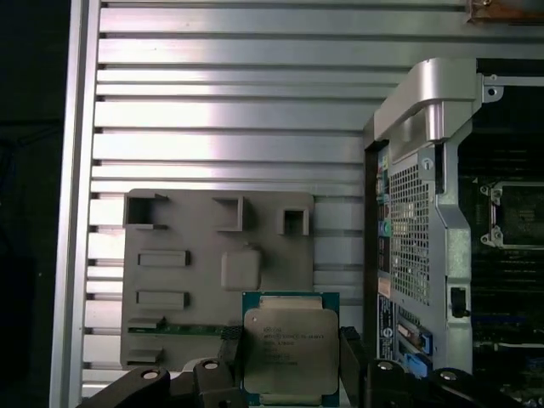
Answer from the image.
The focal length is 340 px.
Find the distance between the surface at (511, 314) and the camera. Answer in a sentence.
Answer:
Seen from the camera, the surface at (511, 314) lies at a depth of 36.8 centimeters.
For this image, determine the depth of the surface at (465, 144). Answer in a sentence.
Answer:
Relative to the camera, the surface at (465, 144) sits at a depth of 37.6 centimeters.
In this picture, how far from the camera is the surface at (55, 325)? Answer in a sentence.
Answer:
Seen from the camera, the surface at (55, 325) lies at a depth of 39.3 centimeters.
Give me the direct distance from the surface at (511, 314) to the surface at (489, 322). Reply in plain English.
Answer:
Straight-line distance, the surface at (511, 314) to the surface at (489, 322): 4.0 centimeters.
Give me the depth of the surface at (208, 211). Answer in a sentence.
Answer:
The distance from the camera to the surface at (208, 211) is 39.2 centimeters.
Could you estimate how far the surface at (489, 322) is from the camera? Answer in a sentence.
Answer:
The range from the camera to the surface at (489, 322) is 35.0 centimeters.
